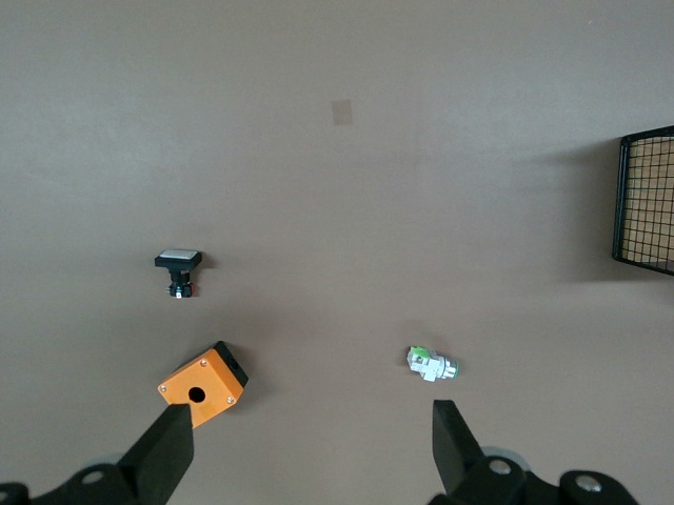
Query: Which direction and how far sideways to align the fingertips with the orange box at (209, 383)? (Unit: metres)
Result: For the orange box at (209, 383): 0.155 m to the left.
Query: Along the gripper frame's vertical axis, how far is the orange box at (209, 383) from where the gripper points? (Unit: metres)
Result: For the arm to point straight at the orange box at (209, 383), its up/down shift in the tool frame is 0.126 m down.
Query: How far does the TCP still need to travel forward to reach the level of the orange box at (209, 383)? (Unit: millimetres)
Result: It's 336 mm.
